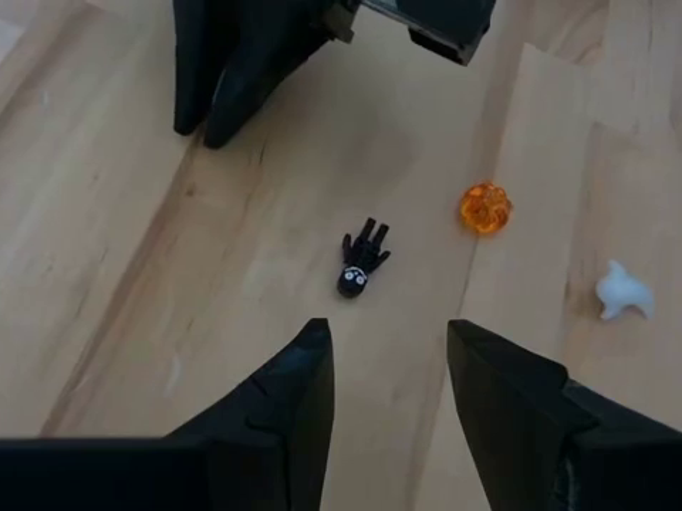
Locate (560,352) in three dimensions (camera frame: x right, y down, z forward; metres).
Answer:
(0.098, 0.044, 0.202)

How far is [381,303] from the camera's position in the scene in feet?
0.653

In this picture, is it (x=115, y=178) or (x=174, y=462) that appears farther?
(x=115, y=178)

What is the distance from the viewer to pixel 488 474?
82 mm

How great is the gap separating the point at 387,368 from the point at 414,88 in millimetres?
143

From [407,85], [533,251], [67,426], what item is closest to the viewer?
[67,426]

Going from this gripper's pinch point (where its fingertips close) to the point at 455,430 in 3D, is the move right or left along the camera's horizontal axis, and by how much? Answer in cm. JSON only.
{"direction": "right", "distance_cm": 3.3}

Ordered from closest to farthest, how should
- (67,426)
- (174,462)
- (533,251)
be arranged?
(174,462) < (67,426) < (533,251)

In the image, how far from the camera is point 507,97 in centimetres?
24.4

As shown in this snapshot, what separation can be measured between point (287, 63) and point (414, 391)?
0.148 meters

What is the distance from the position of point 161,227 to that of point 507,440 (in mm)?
167

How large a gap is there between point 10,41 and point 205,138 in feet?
0.335

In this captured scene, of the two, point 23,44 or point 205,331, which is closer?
point 205,331

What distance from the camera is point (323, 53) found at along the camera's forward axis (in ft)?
0.777

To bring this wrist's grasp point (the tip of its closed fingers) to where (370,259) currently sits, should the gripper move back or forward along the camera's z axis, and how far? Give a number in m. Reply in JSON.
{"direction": "forward", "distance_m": 0.089}

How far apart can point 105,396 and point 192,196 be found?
3.44 inches

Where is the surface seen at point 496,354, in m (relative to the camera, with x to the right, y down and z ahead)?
(0.028, 0.018, 0.082)

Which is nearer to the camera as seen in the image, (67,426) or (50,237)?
(67,426)

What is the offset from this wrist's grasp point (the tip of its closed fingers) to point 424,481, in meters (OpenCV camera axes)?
(0.019, 0.069, 0.069)

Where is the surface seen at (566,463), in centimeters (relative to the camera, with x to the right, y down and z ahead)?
(2.9, 2.7, 5.7)

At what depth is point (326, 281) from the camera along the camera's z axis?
19.9 cm

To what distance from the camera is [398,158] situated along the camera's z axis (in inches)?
8.78

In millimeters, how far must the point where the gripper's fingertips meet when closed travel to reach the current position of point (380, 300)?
90

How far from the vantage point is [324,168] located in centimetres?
21.6

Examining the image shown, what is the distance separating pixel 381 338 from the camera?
0.194 meters

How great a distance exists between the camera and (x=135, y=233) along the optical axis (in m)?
0.195

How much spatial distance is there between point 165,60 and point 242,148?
6.0cm
